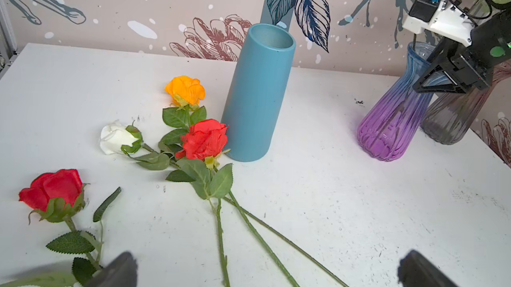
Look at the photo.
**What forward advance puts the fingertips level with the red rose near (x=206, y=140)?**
about 11.1 inches

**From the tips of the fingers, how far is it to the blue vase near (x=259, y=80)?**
about 12.0 inches

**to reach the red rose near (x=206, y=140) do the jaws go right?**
nope

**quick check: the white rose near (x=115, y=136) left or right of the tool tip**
left

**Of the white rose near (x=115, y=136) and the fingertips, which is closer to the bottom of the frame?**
the fingertips

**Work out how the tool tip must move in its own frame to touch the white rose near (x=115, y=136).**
9.0 inches left, 5.2 inches down, 11.5 inches forward

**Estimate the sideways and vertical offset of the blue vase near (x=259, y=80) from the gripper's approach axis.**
0.3 inches left, 1.9 inches down

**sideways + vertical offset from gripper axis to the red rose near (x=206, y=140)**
3.4 inches left, 5.1 inches down

